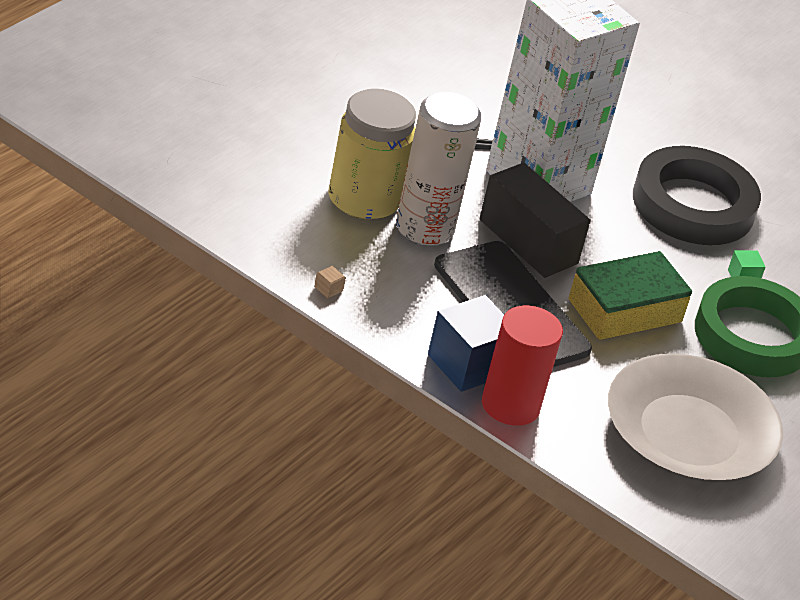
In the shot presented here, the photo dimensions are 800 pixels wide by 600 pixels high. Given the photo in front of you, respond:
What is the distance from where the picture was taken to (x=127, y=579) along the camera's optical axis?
251.5cm

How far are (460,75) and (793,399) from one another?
1.611ft

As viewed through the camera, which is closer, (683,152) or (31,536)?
(683,152)

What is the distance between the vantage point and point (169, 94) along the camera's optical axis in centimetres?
209.7

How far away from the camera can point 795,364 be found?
1940 mm

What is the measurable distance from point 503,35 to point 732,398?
0.533 meters

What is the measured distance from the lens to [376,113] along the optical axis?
6.410ft

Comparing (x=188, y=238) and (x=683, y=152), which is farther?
(x=683, y=152)

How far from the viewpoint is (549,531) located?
2678 millimetres

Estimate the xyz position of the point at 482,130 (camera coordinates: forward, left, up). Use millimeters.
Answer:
(2135, -77, 159)

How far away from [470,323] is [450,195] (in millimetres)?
152

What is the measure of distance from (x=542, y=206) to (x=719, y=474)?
304 mm

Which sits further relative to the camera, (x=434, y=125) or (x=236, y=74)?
(x=236, y=74)

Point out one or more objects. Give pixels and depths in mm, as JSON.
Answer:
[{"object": "block", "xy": [746, 264], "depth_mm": 2012}]

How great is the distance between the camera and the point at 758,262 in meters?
2.017

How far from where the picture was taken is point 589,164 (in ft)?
6.741

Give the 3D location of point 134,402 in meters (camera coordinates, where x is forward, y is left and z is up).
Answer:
(2.724, 0.317, -0.123)

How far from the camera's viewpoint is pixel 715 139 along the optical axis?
218.7cm
